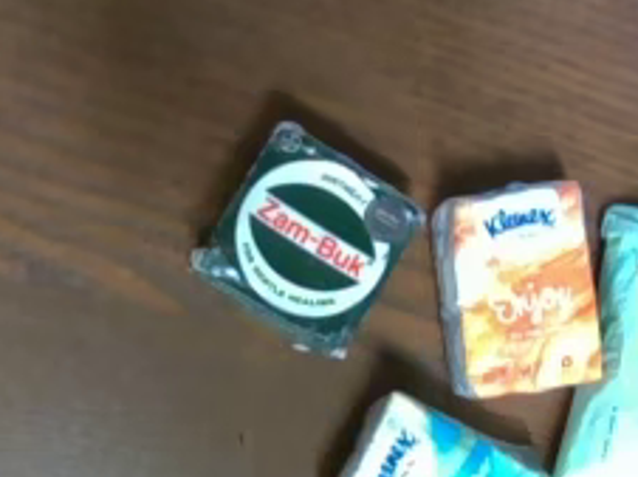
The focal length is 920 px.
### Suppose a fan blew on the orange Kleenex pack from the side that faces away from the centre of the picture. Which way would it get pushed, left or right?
left

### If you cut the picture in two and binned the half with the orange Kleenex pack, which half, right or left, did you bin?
right

